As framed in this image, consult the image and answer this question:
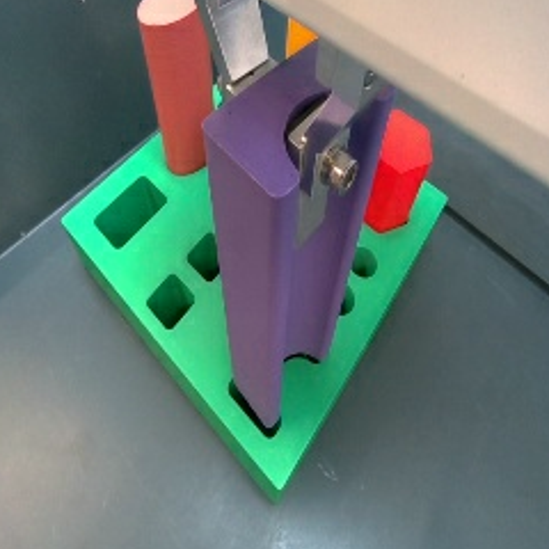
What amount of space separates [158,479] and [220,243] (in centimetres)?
16.8

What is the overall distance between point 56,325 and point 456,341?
341 millimetres

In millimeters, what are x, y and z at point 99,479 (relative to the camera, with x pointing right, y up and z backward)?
(-125, -110, -249)

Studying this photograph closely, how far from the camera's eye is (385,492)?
0.26 meters

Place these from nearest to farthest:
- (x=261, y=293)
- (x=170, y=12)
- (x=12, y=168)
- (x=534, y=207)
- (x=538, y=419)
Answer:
(x=261, y=293) → (x=170, y=12) → (x=538, y=419) → (x=12, y=168) → (x=534, y=207)

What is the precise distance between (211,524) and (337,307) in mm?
142

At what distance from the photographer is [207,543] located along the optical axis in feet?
0.78

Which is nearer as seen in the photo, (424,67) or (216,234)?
(424,67)

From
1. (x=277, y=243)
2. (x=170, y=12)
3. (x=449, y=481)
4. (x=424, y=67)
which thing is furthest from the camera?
(x=449, y=481)

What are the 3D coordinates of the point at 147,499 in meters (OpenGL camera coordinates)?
(-0.089, -0.118, -0.246)

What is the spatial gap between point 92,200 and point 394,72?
0.28 meters

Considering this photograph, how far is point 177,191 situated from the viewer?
0.30 m

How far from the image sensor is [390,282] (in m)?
0.27

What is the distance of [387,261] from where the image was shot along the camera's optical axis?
278mm

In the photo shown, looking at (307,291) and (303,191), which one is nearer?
(303,191)

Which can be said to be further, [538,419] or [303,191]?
[538,419]

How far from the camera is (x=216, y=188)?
0.13m

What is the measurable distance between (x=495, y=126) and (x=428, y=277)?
292 mm

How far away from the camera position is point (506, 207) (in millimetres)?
338

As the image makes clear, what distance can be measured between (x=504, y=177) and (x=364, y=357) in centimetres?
18.7

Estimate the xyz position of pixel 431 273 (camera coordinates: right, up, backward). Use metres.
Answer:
(0.146, 0.001, -0.337)

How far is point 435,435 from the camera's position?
0.904ft

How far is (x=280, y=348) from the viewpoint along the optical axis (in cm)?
17.2
